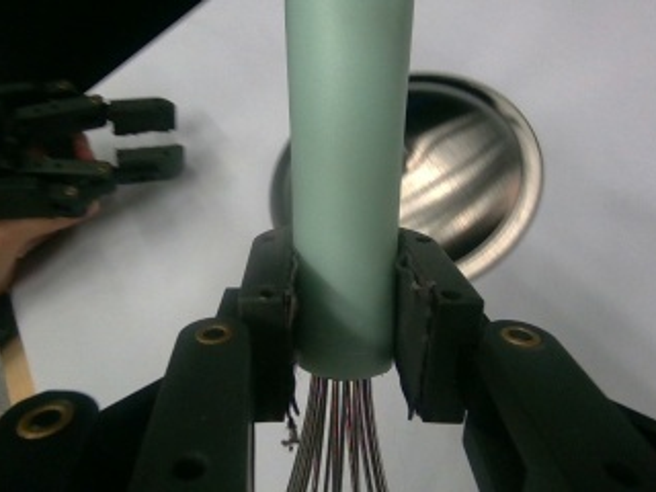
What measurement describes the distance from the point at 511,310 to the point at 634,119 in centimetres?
11.8

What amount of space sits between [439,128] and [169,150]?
156 mm

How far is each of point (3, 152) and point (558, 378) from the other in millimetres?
273

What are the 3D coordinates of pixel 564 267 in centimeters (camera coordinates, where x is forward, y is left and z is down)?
(20.8, -10.6, 1.0)

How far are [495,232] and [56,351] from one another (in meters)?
0.264

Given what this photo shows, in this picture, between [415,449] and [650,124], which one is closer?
[415,449]

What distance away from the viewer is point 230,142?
0.998 ft

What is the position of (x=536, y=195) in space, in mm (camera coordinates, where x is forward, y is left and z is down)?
(224, -101, -25)

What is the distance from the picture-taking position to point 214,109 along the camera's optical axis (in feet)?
1.064

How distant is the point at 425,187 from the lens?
0.240 m

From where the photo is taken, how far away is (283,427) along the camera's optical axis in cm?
21.0

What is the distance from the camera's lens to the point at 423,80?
0.274 meters

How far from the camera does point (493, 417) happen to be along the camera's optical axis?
0.067 metres

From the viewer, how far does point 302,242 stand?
3.64 inches

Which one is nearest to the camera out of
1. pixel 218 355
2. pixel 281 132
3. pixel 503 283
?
pixel 218 355

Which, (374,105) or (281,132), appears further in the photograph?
(281,132)

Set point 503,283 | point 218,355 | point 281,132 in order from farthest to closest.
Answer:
1. point 281,132
2. point 503,283
3. point 218,355

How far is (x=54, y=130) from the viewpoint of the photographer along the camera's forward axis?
25.8cm

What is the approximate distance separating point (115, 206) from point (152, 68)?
0.137m

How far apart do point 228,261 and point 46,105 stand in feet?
0.476

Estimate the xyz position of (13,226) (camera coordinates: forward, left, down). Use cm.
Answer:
(25.0, 18.7, -1.2)

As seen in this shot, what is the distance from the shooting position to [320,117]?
8.4cm

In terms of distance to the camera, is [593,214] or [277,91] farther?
[277,91]
